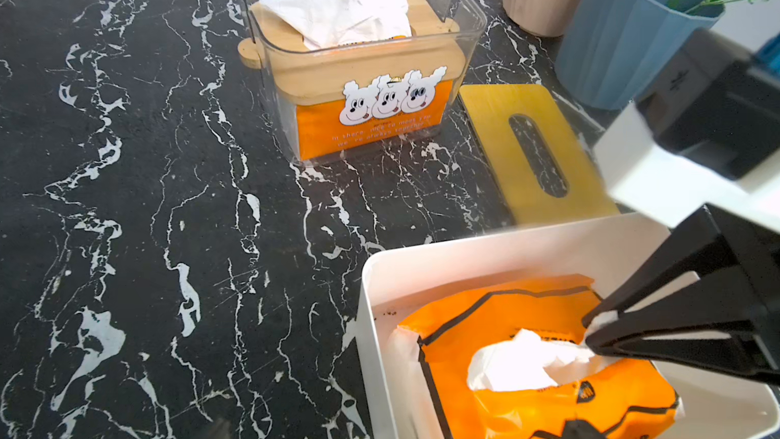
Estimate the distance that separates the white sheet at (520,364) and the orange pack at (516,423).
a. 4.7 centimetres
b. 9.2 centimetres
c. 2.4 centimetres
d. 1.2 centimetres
c. 2.4 centimetres
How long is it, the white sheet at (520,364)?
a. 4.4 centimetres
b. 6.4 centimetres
b. 6.4 centimetres
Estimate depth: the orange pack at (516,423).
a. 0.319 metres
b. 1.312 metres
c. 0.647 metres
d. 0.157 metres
d. 0.157 metres
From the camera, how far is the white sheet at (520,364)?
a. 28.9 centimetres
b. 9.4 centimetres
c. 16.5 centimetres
c. 16.5 centimetres
